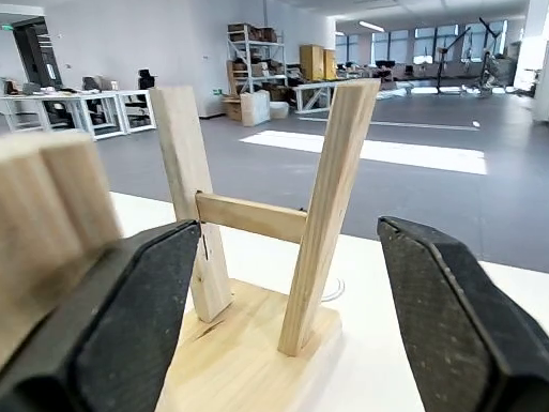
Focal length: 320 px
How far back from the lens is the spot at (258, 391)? Approximately 260 mm.
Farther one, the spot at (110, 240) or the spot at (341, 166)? The spot at (341, 166).
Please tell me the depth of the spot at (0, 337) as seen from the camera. Approximately 66 mm.
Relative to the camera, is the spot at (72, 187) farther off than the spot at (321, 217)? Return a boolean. False
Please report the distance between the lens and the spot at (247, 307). Approximately 343 mm.
